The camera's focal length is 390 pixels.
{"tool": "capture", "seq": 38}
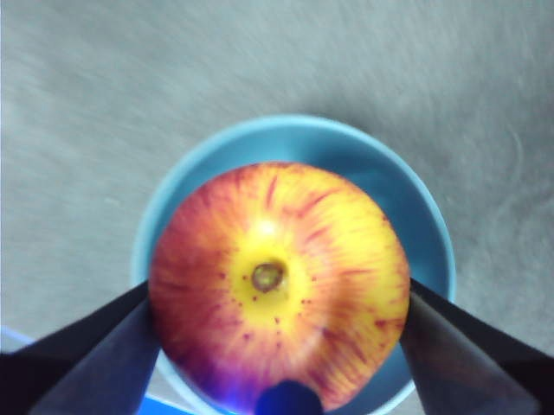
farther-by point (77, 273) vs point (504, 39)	1.3 inches
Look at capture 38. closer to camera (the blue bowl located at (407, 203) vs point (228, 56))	The blue bowl located at (407, 203)
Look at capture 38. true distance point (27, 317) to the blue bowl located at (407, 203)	8.8 inches
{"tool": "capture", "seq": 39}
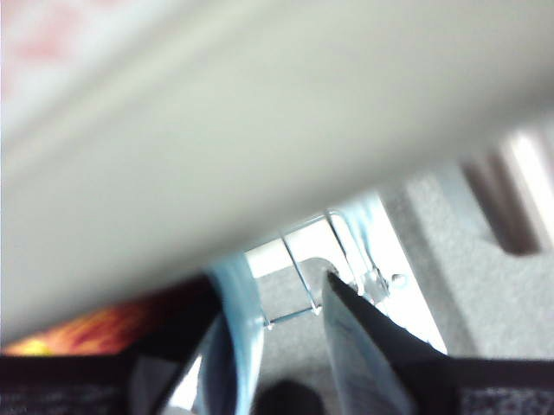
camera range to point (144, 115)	4.1 inches
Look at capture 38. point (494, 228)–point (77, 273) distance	8.8 inches
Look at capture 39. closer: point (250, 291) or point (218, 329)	Point (218, 329)
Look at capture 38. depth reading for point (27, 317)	9.0 inches
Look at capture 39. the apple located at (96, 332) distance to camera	4.4 inches
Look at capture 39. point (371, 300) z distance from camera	9.1 inches
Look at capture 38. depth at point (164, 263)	3.8 inches
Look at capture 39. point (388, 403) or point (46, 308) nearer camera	Point (388, 403)
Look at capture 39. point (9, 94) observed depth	6.1 inches
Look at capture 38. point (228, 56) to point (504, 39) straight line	5.5 inches
